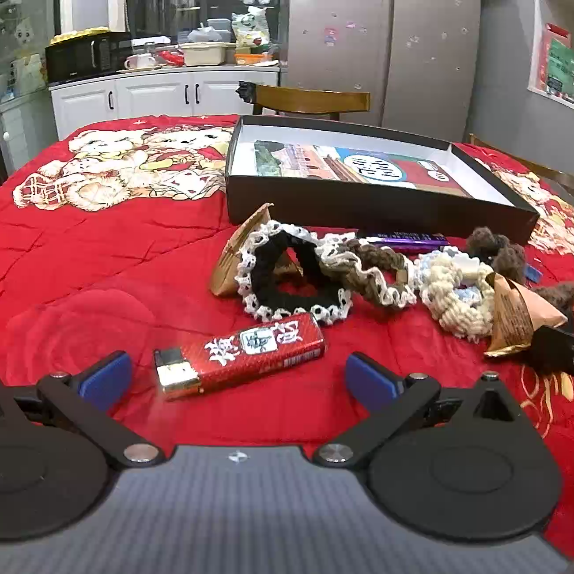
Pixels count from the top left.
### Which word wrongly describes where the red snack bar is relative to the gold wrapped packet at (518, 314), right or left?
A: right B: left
A: right

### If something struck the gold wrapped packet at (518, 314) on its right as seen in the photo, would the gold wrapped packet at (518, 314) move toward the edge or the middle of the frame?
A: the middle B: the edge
A: the middle

